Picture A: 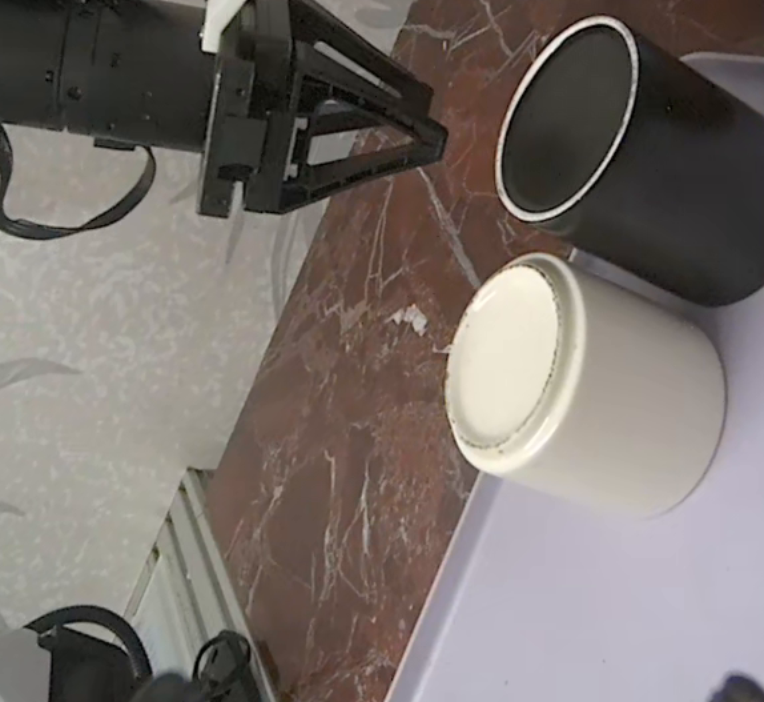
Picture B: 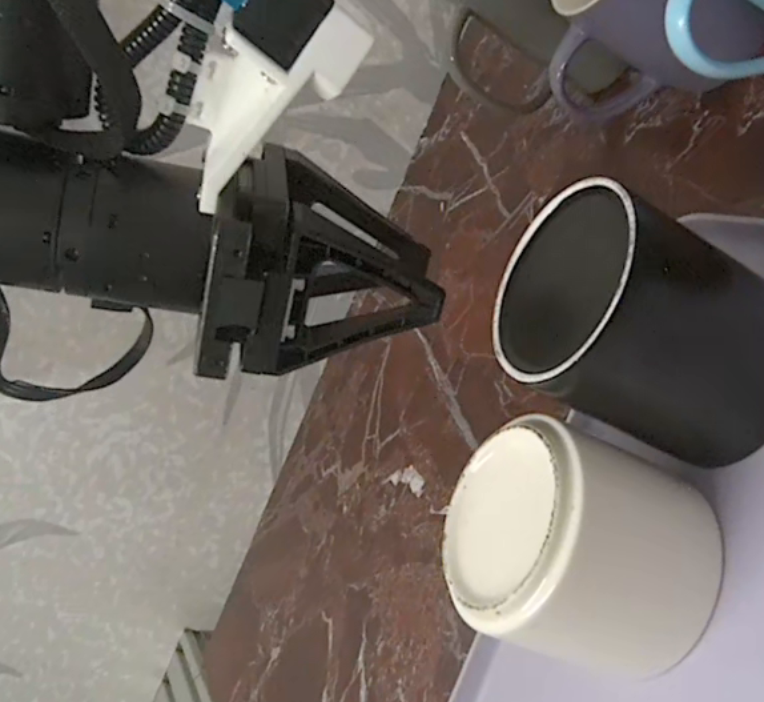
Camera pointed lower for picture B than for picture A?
No
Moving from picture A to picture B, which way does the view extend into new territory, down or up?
Up
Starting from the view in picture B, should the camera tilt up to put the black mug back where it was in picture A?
No
